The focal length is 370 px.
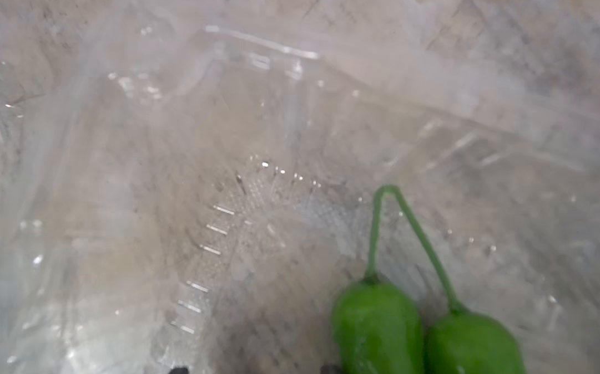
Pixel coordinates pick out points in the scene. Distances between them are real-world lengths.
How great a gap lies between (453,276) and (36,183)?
132 millimetres

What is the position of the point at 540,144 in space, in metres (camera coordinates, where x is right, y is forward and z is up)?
(0.068, 0.116, 0.011)

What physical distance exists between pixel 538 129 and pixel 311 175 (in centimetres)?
6.6

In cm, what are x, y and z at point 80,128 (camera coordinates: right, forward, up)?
(-7.3, 11.5, 1.8)

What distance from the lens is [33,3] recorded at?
0.392 feet

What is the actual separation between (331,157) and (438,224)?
0.04 meters

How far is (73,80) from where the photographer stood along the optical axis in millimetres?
117

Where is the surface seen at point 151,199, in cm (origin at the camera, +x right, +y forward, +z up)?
(-4.7, 11.3, -0.3)

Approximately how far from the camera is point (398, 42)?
0.391ft

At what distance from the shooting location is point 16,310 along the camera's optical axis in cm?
10.8

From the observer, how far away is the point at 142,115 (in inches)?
4.55

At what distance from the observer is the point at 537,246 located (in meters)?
0.11

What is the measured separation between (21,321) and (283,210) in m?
0.09

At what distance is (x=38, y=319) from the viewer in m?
0.11

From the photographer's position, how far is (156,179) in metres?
0.11

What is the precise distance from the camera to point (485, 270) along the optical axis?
0.11m

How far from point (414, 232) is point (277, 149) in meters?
0.05

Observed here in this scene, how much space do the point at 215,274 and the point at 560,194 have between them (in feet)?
0.33
